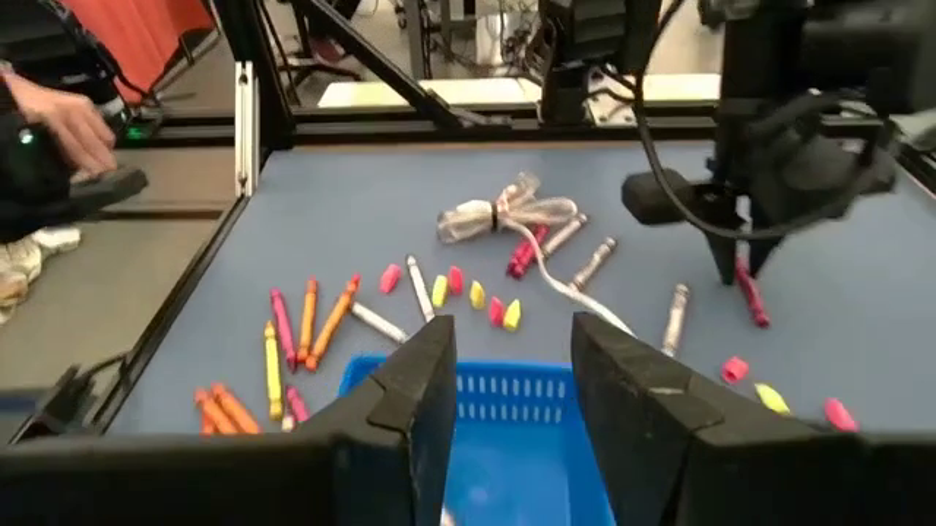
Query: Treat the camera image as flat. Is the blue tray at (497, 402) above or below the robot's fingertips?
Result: below
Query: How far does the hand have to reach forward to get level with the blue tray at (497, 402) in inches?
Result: about 6.3 inches
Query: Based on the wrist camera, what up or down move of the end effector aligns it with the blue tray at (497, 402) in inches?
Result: 5.4 inches down
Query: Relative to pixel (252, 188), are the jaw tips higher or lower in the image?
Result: lower
